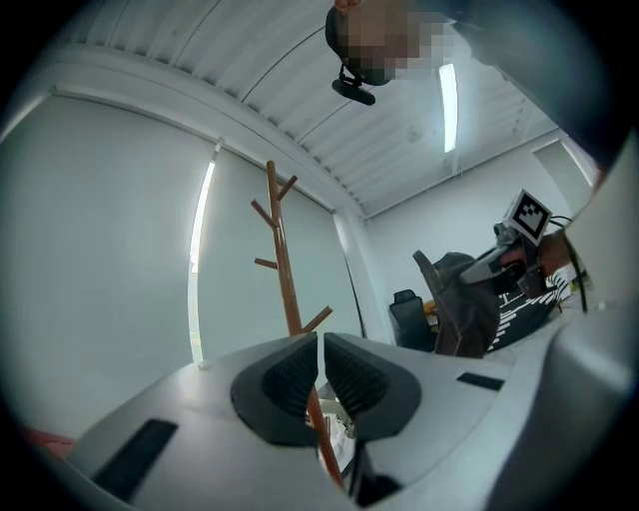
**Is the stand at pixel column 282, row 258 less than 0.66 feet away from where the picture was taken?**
no

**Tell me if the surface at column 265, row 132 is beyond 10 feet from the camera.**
no

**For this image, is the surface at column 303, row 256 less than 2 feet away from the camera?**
no

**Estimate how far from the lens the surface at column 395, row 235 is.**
9.7 feet

